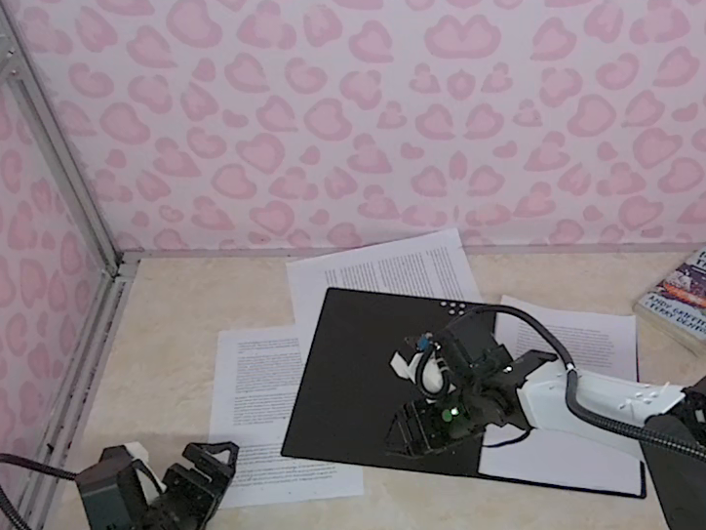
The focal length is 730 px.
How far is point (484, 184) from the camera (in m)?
1.17
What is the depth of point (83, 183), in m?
1.14
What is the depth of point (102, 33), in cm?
97.2
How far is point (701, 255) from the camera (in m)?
1.20
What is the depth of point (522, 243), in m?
1.26
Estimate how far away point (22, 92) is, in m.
0.99
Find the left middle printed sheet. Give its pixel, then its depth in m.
(279, 353), 1.101 m
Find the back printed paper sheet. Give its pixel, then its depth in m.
(436, 263), 1.221 m
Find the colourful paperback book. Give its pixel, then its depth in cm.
(698, 299), 113.9 cm
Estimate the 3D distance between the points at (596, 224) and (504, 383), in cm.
57.7
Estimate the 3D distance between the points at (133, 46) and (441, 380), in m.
0.61
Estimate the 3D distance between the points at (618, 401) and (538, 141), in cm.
57.7
